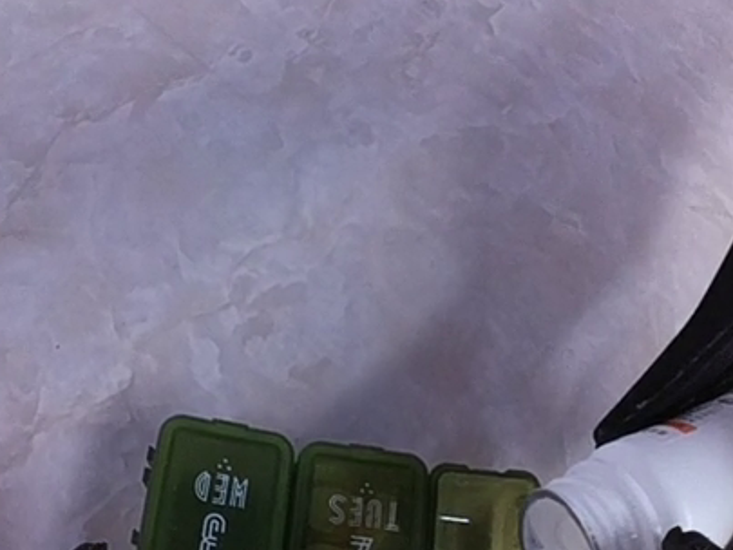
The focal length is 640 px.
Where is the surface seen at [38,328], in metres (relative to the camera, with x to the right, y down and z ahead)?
(-0.084, 0.014, 0.150)

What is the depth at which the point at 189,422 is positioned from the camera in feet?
0.416

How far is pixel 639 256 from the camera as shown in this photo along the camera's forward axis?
21.4cm

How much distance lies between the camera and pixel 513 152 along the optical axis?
0.222 meters

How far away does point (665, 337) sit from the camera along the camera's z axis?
0.200 meters

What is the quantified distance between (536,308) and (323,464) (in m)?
0.092

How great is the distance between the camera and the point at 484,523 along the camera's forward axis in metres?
0.133

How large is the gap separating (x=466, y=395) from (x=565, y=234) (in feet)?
0.237

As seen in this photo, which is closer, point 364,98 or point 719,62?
point 364,98

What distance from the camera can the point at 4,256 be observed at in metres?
0.155

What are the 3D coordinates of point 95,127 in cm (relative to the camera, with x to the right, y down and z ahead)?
(-8.4, -4.5, 18.2)

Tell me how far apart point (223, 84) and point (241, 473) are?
0.433 feet

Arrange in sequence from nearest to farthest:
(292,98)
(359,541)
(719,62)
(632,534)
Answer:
1. (632,534)
2. (359,541)
3. (292,98)
4. (719,62)

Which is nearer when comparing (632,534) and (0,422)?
(632,534)

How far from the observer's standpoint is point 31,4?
200 millimetres

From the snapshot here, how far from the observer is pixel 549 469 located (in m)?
0.167

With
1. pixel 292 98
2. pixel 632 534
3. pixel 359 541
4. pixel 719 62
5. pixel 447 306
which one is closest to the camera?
pixel 632 534

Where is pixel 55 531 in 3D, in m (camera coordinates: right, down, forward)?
(-0.072, 0.059, 0.128)

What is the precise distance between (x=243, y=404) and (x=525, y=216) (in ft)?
0.368

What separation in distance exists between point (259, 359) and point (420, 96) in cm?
11.5

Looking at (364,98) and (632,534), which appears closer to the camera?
(632,534)

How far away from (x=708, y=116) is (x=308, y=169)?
204 mm

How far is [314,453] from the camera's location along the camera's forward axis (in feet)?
0.428
